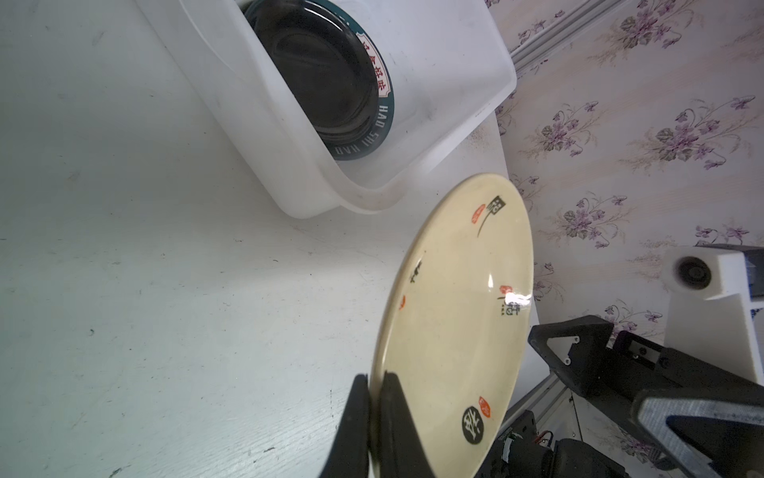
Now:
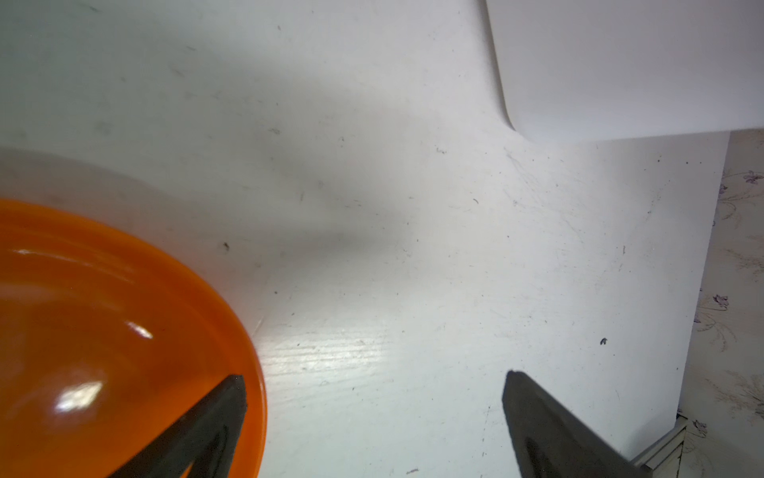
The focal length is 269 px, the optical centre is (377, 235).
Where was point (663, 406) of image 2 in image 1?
[528, 359]
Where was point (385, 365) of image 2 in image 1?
[227, 376]
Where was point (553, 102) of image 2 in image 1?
[286, 203]
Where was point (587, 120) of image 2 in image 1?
[300, 209]
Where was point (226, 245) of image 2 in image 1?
[93, 328]
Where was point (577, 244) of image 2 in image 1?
[378, 264]
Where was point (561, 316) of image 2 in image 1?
[381, 314]
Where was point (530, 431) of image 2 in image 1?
on the gripper
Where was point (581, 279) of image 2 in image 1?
[391, 285]
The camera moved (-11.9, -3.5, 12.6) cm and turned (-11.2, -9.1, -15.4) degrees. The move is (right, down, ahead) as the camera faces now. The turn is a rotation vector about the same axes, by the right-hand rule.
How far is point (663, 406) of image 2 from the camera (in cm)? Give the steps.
Same point in image 1: (528, 359)
Lens distortion: small, but non-square pixels can throw off triangulation
Depth by eye ≈ 44.0 cm
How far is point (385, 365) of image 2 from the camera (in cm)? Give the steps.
Same point in image 1: (227, 376)
Lens distortion: small, but non-square pixels can throw off triangulation
Depth by eye ≈ 15.1 cm
